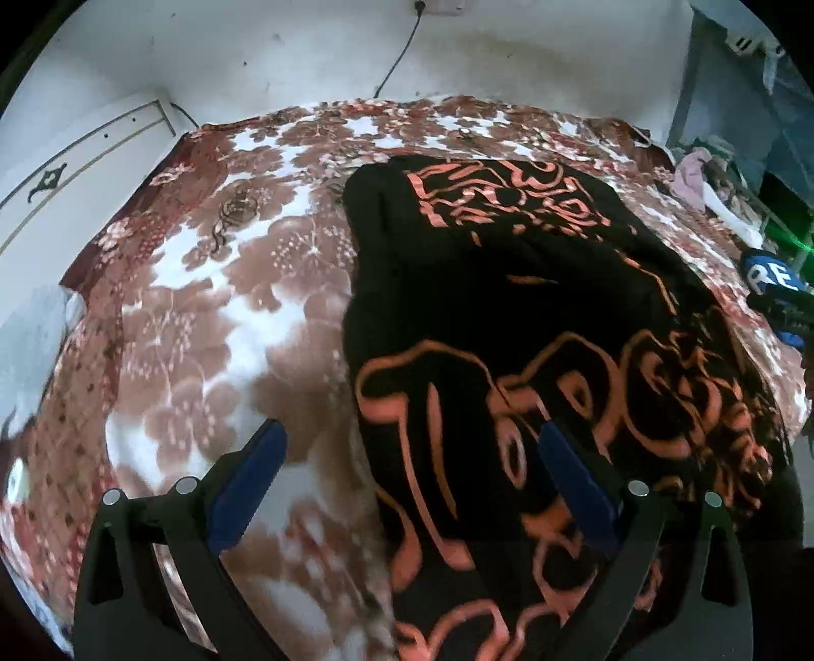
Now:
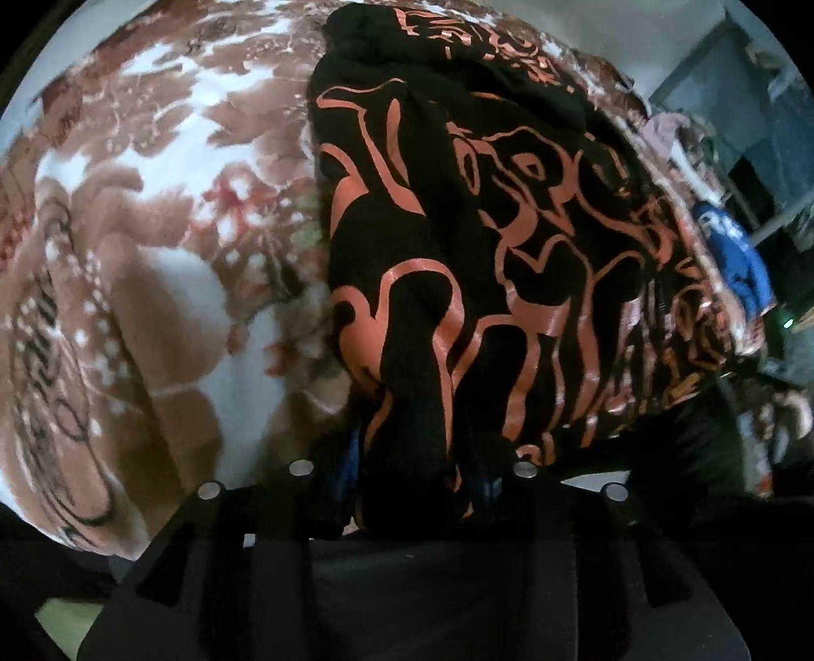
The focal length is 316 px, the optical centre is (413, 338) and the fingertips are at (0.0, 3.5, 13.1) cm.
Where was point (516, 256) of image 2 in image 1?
[554, 543]
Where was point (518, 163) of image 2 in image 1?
[564, 392]
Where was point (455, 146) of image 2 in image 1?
[498, 433]
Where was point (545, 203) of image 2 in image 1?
[588, 452]
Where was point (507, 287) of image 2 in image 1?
[544, 586]
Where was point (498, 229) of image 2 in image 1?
[539, 527]
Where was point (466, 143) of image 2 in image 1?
[510, 418]
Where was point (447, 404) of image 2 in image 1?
out of view
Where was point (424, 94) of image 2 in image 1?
[459, 348]
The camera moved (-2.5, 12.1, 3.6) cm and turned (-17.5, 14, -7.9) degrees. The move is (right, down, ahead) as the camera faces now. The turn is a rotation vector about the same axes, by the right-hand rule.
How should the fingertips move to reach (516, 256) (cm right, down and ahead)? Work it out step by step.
Same point in image 1: (554, 543)
Lens distortion: too large to triangulate
Depth ≈ 14.6 cm
Right of the camera ≈ 5.1 cm
Down from the camera ≈ -4.0 cm
Offset = (right, down, depth) - fingertips = (5.1, -4.0, 14.6) - (0.0, 3.5, 13.1) = (5.1, -7.5, 1.5) cm
Would closing now pinch that exact spot? no
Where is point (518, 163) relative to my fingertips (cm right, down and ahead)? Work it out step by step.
Same point in image 1: (564, 392)
Lens distortion: too large to triangulate
Depth ≈ 20.6 cm
Right of the camera ≈ 8.1 cm
Down from the camera ≈ -13.4 cm
Offset = (right, down, depth) - fingertips = (8.1, -13.4, 20.6) - (0.0, 3.5, 13.1) = (8.1, -16.9, 7.5) cm
Would closing now pinch that exact spot? no
